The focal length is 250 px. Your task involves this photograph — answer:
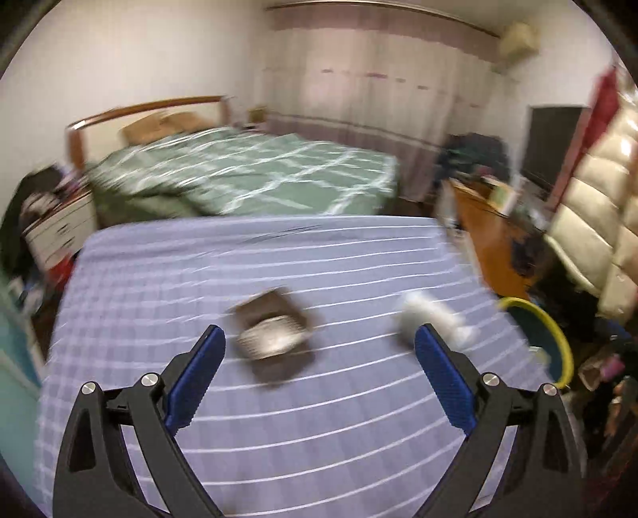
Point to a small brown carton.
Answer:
[275,334]

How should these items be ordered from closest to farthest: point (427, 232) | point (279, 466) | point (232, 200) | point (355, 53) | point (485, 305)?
point (279, 466)
point (485, 305)
point (427, 232)
point (232, 200)
point (355, 53)

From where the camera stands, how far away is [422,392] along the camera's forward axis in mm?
197

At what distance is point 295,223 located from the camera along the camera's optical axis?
0.382 metres

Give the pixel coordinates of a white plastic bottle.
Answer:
(426, 318)

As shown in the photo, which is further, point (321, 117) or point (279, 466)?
point (321, 117)

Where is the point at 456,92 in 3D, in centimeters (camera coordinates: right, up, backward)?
(157.7, 192.4, -192.3)

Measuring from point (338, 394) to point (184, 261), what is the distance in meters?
0.259

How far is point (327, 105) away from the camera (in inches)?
100.70

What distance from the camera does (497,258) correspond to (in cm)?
80.3

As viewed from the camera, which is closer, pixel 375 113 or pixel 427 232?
pixel 427 232

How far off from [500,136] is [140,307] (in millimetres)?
3013

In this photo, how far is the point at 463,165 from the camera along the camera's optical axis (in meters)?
1.746

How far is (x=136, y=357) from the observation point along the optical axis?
183mm

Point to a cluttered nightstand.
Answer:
[60, 223]

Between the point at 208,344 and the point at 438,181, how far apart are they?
2378 mm

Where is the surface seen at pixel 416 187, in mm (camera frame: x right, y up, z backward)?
(1193, 892, -2652)

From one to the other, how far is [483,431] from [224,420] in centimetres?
18.6

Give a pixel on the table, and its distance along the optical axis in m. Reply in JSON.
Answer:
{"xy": [279, 446], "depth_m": 0.149}

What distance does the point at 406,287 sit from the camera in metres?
0.322

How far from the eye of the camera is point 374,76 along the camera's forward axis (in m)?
2.176
